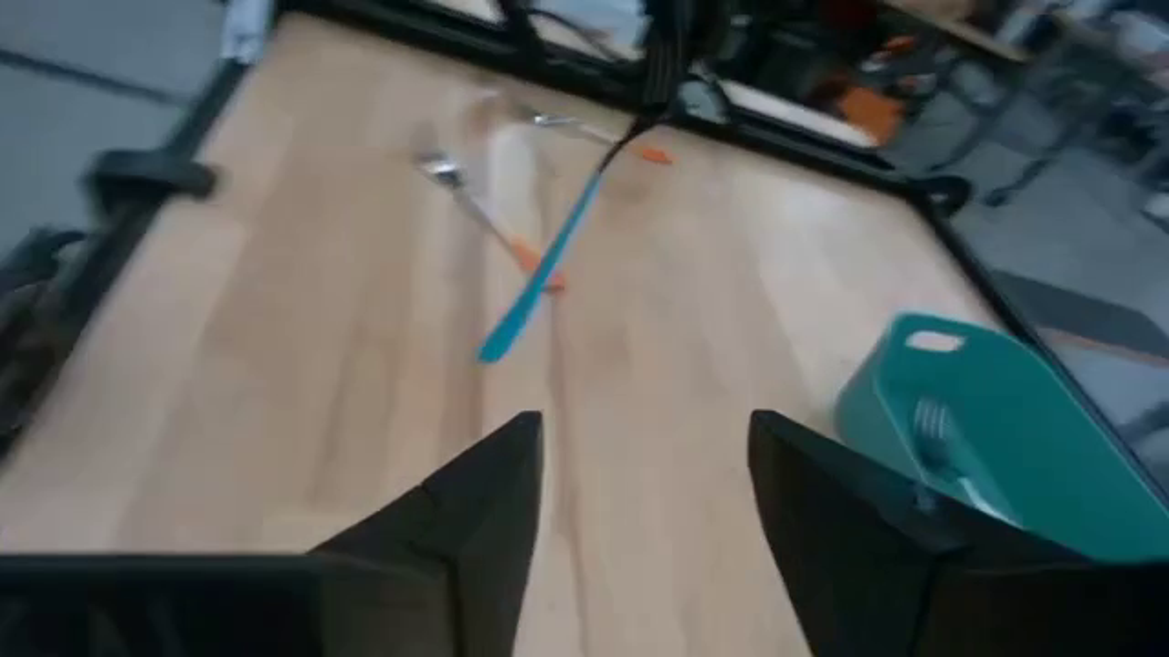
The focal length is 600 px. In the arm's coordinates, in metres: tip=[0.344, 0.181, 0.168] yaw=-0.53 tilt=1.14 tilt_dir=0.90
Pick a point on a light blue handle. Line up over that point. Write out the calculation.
Light blue handle: pixel (508, 327)
Spot straight below the gripper: below the image
Offset right in the image ≈ -0.008 m
Offset up in the image ≈ 0.192 m
Image right, in the arm's axes = (cos(yaw), sin(yaw)) = (cos(-0.53), sin(-0.53)) = (0.863, -0.506)
Image up, in the arm's axes = (-sin(yaw), cos(yaw)) = (0.506, 0.863)
Move = offset right · image right + offset up · image up = -0.008 · (0.863, -0.506) + 0.192 · (0.506, 0.863) = (0.090, 0.170) m
Goal = tip + move = (0.344, 0.181) + (0.090, 0.170) = (0.434, 0.351) m
Length of the move = √(0.090² + 0.170²) = 0.192 m
Lined up before the move (within 0.02 m)? 0.192 ≥ 0.02, so no
